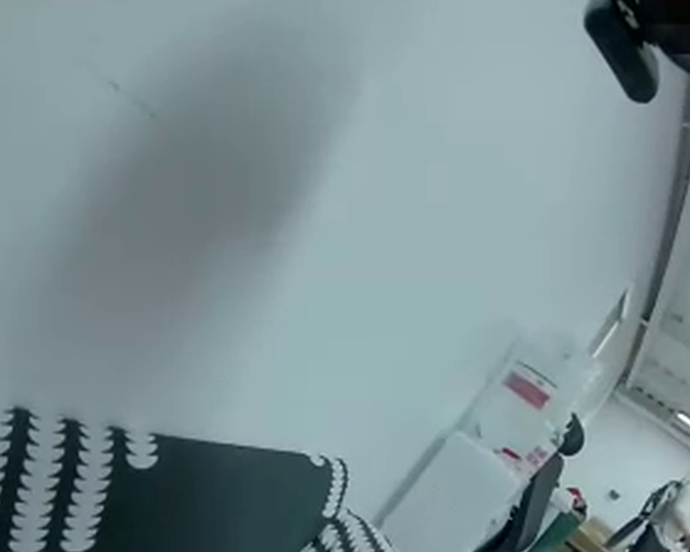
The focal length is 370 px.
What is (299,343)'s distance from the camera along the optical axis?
0.645 meters

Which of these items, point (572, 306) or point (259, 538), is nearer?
point (259, 538)

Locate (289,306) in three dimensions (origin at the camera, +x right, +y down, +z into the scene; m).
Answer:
(-0.089, 0.047, 0.606)

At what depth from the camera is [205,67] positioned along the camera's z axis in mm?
414

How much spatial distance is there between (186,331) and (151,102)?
0.287m

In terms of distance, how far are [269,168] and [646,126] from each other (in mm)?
1567

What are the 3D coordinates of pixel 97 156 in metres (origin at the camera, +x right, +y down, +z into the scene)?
(-0.259, -0.137, 0.379)

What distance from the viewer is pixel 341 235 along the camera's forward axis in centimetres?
61.9

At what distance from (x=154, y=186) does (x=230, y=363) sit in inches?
11.05

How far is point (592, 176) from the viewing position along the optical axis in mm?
1118

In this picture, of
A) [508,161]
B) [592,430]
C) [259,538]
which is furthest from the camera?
[592,430]

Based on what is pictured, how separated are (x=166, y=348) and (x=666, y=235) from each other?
3.250m

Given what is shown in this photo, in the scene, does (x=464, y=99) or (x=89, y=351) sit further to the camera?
(x=464, y=99)

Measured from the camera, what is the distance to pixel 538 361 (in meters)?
1.154

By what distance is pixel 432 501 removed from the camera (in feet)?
3.521

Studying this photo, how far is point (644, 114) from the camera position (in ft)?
3.891

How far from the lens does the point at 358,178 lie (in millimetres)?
599
